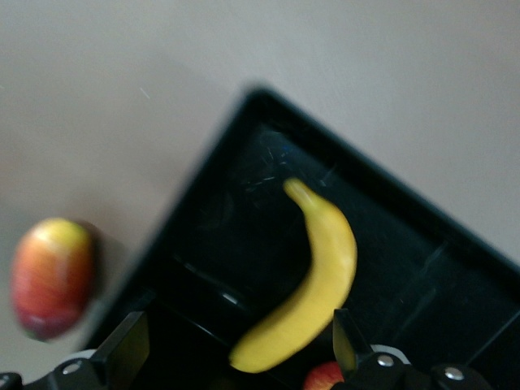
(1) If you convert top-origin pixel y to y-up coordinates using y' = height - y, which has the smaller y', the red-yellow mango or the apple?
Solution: The apple.
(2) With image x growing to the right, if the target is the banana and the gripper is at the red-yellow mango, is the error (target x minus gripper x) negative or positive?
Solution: Positive.
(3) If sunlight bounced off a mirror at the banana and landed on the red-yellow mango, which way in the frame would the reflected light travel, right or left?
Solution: Left.
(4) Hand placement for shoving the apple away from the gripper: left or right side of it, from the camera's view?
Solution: Left.
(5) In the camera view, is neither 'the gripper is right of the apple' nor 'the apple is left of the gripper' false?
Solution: No.
